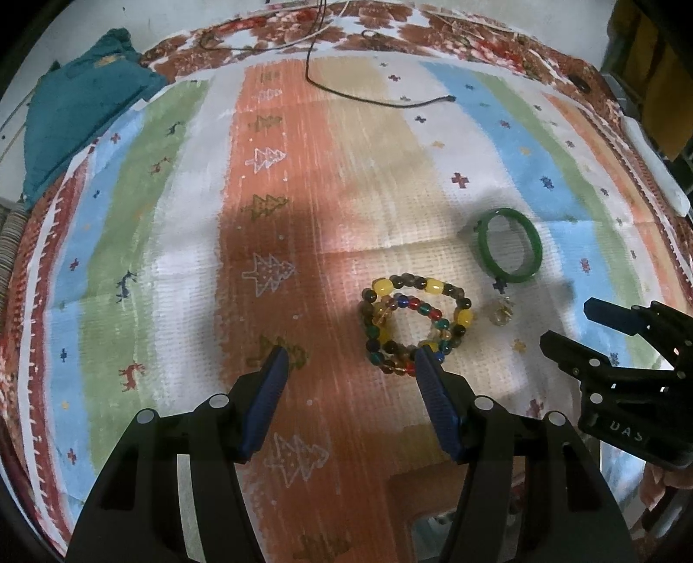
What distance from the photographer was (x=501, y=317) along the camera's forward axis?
196 millimetres

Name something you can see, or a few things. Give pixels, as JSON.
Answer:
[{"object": "green bangle", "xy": [510, 245]}, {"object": "teal cloth", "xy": [82, 108]}, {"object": "black cable", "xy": [372, 101]}]

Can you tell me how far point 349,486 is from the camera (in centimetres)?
14.2

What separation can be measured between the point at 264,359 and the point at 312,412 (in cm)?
4.9

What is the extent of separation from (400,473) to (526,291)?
18.5cm

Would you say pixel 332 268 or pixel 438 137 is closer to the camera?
pixel 332 268

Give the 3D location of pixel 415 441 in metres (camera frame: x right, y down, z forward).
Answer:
(0.045, 0.109, 0.159)

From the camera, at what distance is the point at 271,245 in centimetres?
20.6

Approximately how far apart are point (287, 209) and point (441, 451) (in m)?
0.23

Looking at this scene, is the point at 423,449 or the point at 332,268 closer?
the point at 423,449

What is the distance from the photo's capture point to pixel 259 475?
0.14 meters

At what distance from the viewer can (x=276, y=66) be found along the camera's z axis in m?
0.32

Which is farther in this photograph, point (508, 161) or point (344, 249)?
point (508, 161)

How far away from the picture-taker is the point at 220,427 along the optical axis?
2.58 inches

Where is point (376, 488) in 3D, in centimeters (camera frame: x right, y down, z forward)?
(1.7, 13.9, 14.3)

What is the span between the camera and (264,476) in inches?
5.40

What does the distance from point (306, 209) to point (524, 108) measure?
0.47 meters

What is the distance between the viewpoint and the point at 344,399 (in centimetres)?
16.7
